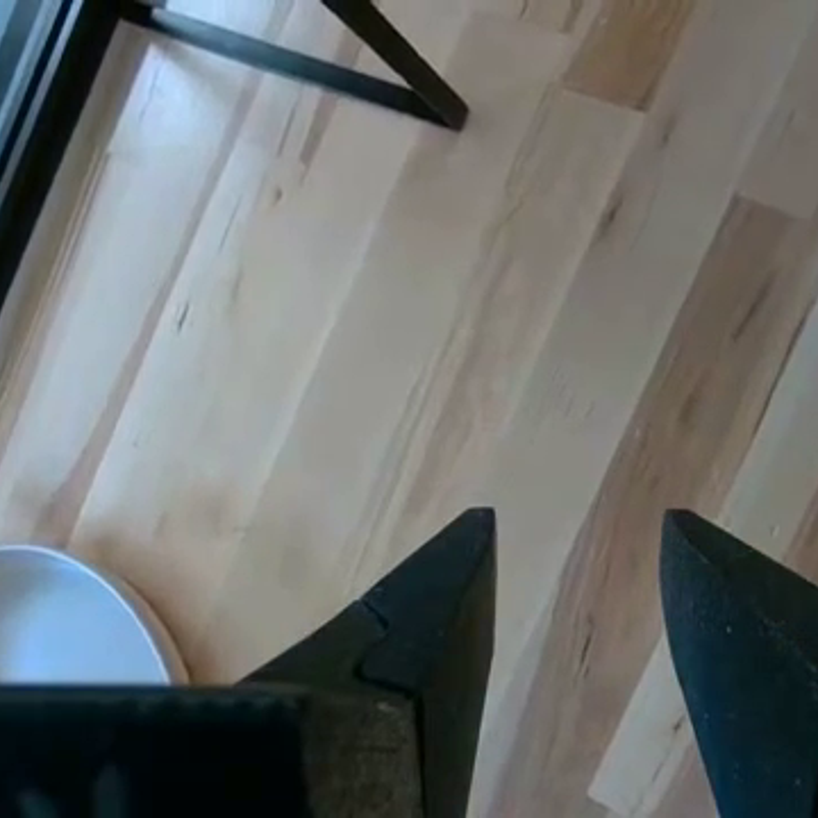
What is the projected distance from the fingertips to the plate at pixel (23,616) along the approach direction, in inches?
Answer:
8.1 inches
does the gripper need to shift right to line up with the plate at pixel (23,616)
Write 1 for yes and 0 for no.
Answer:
0
